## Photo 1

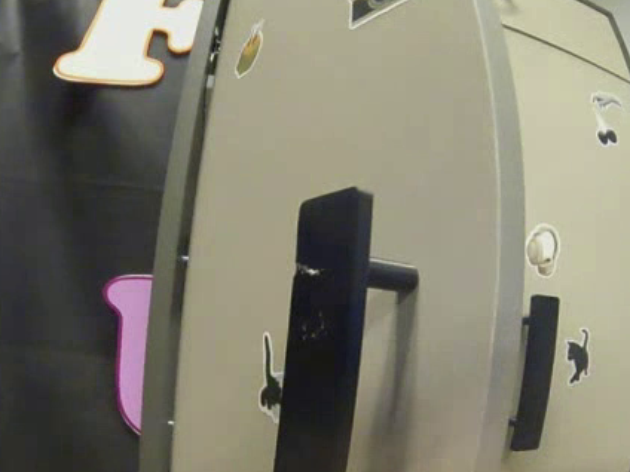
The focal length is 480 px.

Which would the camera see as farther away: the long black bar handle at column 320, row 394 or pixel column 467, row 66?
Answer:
pixel column 467, row 66
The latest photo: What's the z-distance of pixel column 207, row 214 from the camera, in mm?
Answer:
roughly 305 mm
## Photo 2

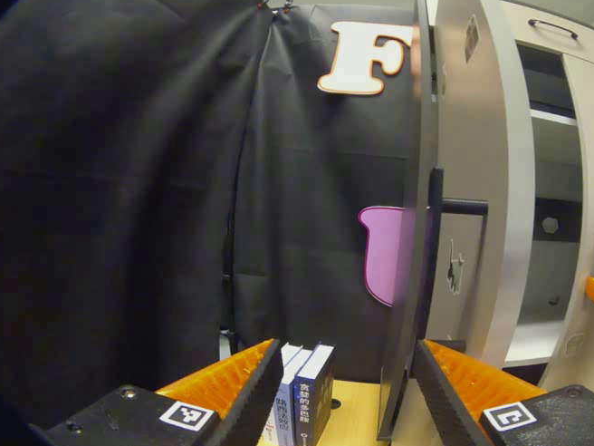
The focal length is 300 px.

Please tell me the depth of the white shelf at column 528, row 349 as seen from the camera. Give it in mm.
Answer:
roughly 323 mm
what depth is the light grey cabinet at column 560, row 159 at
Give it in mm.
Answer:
roughly 456 mm
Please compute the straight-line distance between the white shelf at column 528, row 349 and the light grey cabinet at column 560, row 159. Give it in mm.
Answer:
roughly 503 mm
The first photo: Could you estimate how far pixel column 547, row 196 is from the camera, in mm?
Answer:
roughly 389 mm
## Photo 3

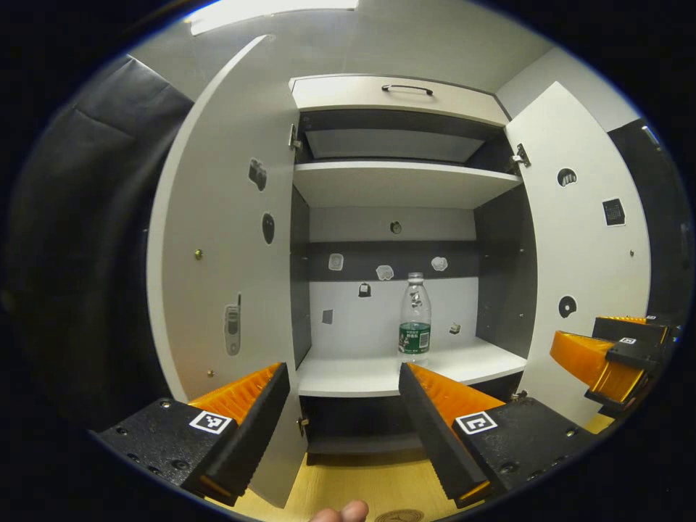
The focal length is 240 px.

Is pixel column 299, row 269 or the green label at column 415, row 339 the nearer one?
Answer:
the green label at column 415, row 339
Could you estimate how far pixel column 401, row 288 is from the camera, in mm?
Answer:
roughly 600 mm
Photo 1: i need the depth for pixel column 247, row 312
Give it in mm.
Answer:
roughly 240 mm
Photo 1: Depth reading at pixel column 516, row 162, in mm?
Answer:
roughly 139 mm
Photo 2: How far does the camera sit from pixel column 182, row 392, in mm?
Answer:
roughly 86 mm
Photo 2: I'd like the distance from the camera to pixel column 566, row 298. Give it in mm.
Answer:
roughly 471 mm
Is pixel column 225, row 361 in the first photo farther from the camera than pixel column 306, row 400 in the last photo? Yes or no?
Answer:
no
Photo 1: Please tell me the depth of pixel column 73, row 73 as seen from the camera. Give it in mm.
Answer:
roughly 638 mm
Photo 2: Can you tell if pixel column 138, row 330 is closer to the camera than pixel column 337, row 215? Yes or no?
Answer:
yes
